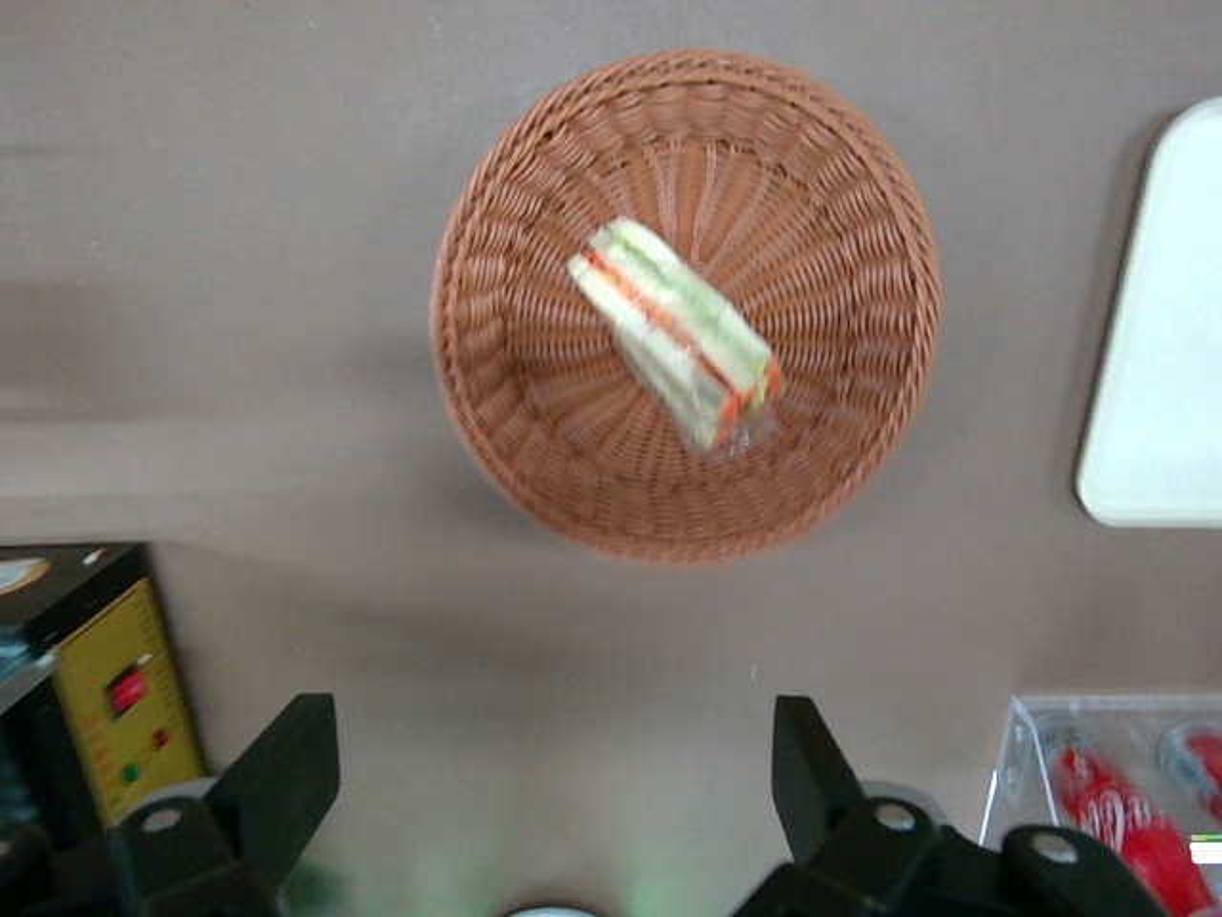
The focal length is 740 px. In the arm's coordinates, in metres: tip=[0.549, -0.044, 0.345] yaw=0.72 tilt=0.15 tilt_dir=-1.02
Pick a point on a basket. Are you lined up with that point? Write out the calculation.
Basket: at (732, 153)
Going straight down, the gripper lands at: (606, 393)
Offset right in the image ≈ 0.076 m
Offset up in the image ≈ 0.142 m
Image right, in the arm's axes = (cos(yaw), sin(yaw)) = (cos(0.72), sin(0.72)) = (0.752, 0.659)
Image up, in the arm's axes = (-sin(yaw), cos(yaw)) = (-0.659, 0.752)
Move = offset right × image right + offset up × image up = 0.076 × (0.752, 0.659) + 0.142 × (-0.659, 0.752) = (-0.036, 0.157) m
Target = tip + move = (0.549, -0.044) + (-0.036, 0.157) = (0.513, 0.113) m
Length of the move = √((-0.036)² + 0.157²) = 0.161 m
Lined up (within 0.02 m)? 0.161 ≥ 0.02, so no
